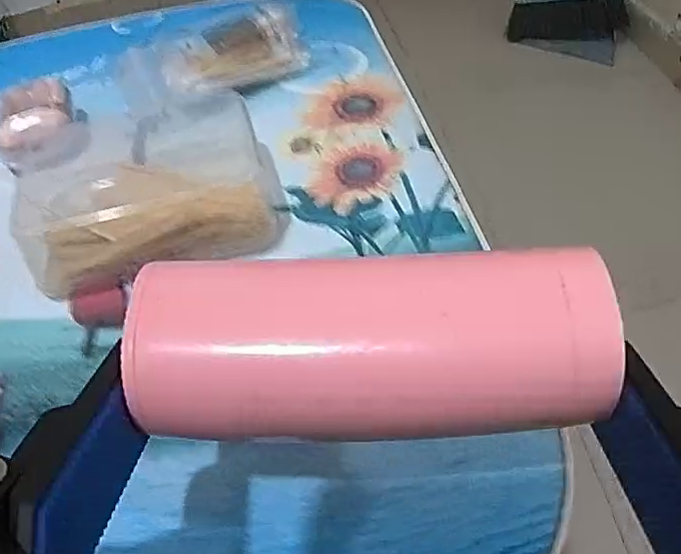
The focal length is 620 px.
- farthest of the pink cylinder near (372, 341) and pixel (329, 552): pixel (329, 552)
- estimated depth of pixel (81, 109): 0.287 meters
- viewer distance to pixel (194, 91): 0.261 meters
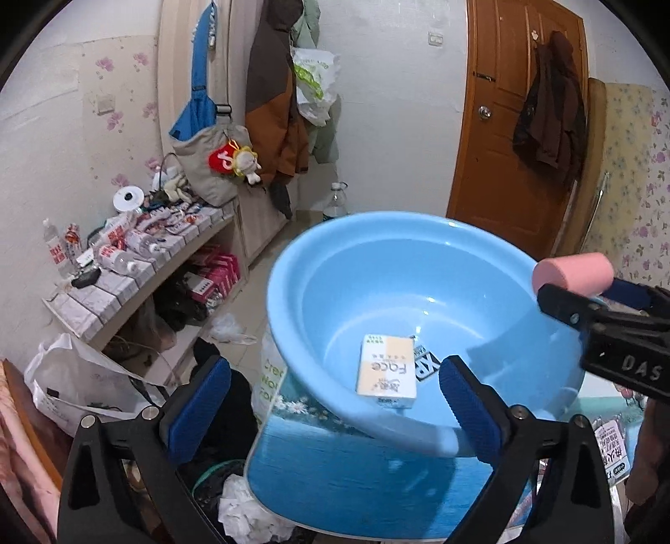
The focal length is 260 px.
- farthest of the cluttered shelf near (126, 259) and the picture-printed table near (356, 477): the cluttered shelf
- estimated depth of pixel (499, 340): 0.228 meters
- viewer distance to pixel (263, 250): 1.445 meters
